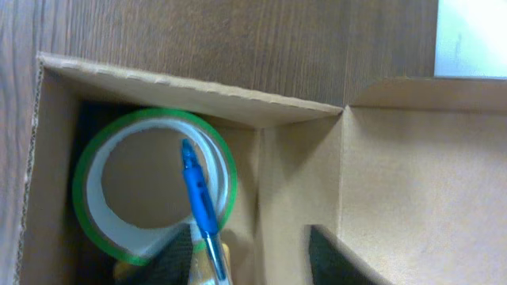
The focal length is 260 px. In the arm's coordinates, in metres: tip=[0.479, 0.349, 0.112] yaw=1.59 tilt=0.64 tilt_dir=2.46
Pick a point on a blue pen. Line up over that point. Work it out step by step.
Blue pen: at (201, 204)
Going straight down, the gripper lands at: (209, 207)
Offset right in the image ~ -0.004 m
Offset up in the image ~ 0.002 m
Image right, in the arm's axes = (cos(yaw), sin(yaw)) = (cos(1.59), sin(1.59)) = (-0.019, 1.000)
Image up, in the arm's axes = (-sin(yaw), cos(yaw)) = (-1.000, -0.019)
Move = offset right * image right + offset up * image up = -0.004 * (-0.019, 1.000) + 0.002 * (-1.000, -0.019) = (-0.002, -0.004) m
Goal = tip + move = (0.479, 0.349) + (-0.002, -0.004) = (0.477, 0.345) m
Distance to move = sqrt((-0.002)**2 + (-0.004)**2) = 0.004 m
Lined up already (within 0.02 m)? 0.004 < 0.02, so yes
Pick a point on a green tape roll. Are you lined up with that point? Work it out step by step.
Green tape roll: at (157, 114)
Going straight down, the gripper lands at: (209, 207)
Offset right in the image ~ -0.027 m
Offset up in the image ~ 0.053 m
Image right, in the arm's axes = (cos(yaw), sin(yaw)) = (cos(1.59), sin(1.59)) = (-0.019, 1.000)
Image up, in the arm's axes = (-sin(yaw), cos(yaw)) = (-1.000, -0.019)
Move = offset right * image right + offset up * image up = -0.027 * (-0.019, 1.000) + 0.053 * (-1.000, -0.019) = (-0.052, -0.028) m
Goal = tip + move = (0.479, 0.349) + (-0.052, -0.028) = (0.427, 0.321) m
Distance to move = sqrt((-0.052)**2 + (-0.028)**2) = 0.059 m
Lined up (within 0.02 m)? 0.059 >= 0.02, so no
